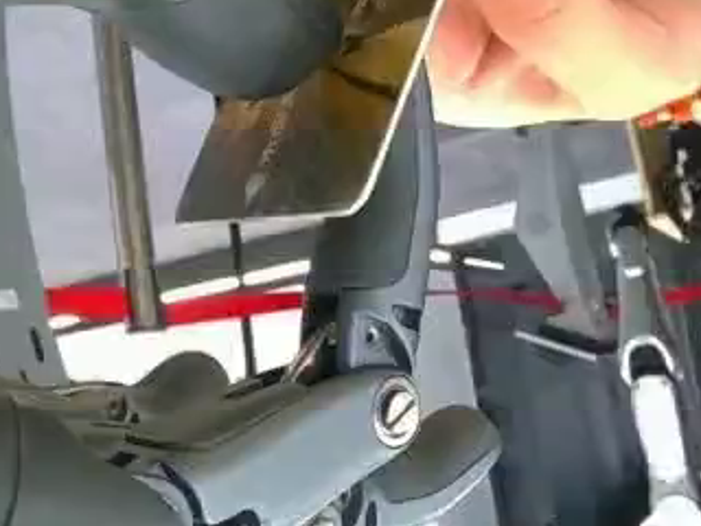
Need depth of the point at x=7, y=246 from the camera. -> Close to 1.29 metres.
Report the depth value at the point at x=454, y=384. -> 6.13 metres or so.
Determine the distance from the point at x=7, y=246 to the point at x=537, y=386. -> Close to 5.27 metres.
